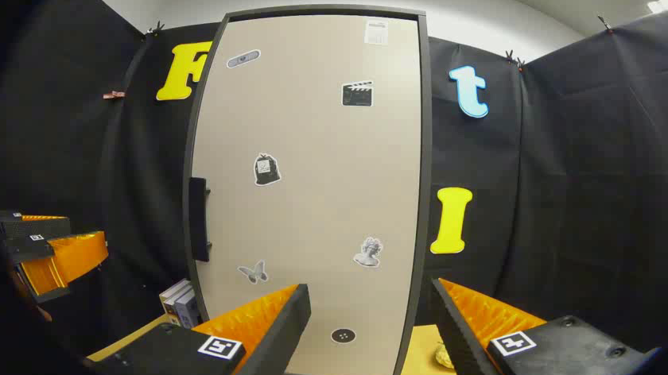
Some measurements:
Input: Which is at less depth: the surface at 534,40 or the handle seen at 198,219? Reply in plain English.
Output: Comparing how far the surface at 534,40 and the handle seen at 198,219 are from the camera, the nearer is the handle seen at 198,219.
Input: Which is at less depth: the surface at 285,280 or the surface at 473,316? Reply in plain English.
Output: Comparing how far the surface at 285,280 and the surface at 473,316 are from the camera, the nearer is the surface at 473,316.
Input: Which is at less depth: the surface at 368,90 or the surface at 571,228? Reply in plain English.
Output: Comparing how far the surface at 368,90 and the surface at 571,228 are from the camera, the nearer is the surface at 368,90.
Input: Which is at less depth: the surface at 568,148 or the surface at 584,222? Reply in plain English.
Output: Comparing how far the surface at 568,148 and the surface at 584,222 are from the camera, the nearer is the surface at 584,222.
